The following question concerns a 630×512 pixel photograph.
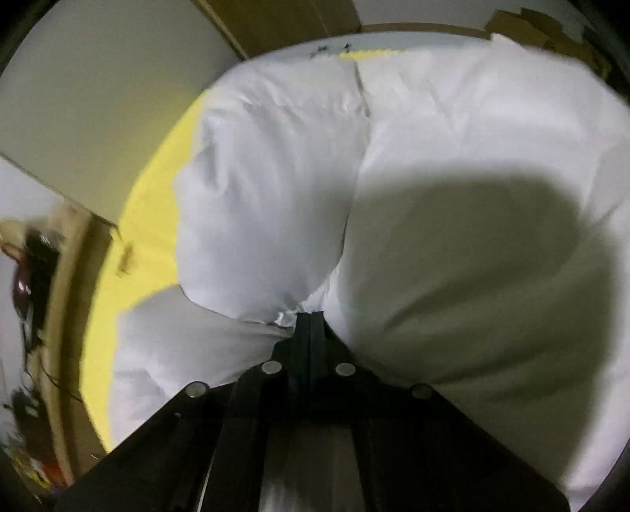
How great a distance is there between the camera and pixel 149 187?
0.342 m

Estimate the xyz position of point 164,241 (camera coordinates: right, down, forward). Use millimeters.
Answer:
(-185, -19, 259)

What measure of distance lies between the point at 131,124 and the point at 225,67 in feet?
0.882

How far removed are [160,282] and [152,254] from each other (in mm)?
54

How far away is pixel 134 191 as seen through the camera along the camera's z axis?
1.088 feet

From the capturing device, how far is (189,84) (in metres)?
0.351

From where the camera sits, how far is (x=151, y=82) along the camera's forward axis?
281 millimetres

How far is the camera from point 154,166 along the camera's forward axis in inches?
13.89

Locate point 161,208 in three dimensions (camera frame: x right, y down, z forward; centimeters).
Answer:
(-21.7, -7.0, 29.2)

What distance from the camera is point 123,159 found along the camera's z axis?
29.4 cm

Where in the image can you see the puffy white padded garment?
[433,177]

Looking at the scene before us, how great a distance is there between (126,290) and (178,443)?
332 mm

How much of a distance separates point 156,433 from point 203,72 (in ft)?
1.910

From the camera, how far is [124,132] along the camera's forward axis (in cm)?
27.7

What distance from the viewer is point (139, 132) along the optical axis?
303 mm
